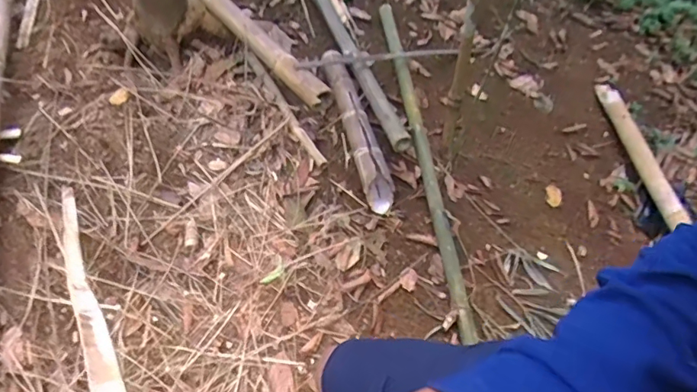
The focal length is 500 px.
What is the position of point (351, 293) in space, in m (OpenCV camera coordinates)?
(0.010, 0.292, 1.495)

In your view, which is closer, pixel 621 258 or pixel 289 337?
pixel 289 337

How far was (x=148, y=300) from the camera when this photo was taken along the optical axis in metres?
1.477

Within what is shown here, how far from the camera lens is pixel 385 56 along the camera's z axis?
2.235m

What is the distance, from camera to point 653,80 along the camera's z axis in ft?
7.591

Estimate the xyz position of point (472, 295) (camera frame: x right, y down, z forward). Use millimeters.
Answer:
(382, 307, 1534)

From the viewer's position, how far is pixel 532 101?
88.06 inches

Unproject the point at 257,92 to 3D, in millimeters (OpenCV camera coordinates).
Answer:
(-369, -418, 2014)

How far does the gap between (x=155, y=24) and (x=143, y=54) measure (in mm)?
138

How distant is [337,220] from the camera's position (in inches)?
65.64

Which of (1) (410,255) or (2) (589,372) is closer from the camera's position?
(2) (589,372)

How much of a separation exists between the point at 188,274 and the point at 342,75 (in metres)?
1.011

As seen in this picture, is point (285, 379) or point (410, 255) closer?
point (285, 379)

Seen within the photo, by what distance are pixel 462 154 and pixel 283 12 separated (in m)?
1.177

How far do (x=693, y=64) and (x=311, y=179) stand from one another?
1.964 meters

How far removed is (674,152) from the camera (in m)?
1.941

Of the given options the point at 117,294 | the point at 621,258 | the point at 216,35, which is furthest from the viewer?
the point at 216,35

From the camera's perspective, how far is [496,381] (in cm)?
25.3

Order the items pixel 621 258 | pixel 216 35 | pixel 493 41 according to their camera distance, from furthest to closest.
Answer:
pixel 493 41
pixel 216 35
pixel 621 258

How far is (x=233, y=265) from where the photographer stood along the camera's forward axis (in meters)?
1.551

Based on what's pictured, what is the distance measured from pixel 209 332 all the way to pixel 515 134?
4.507 ft

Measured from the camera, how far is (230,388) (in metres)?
1.334

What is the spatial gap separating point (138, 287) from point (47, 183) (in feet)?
1.873
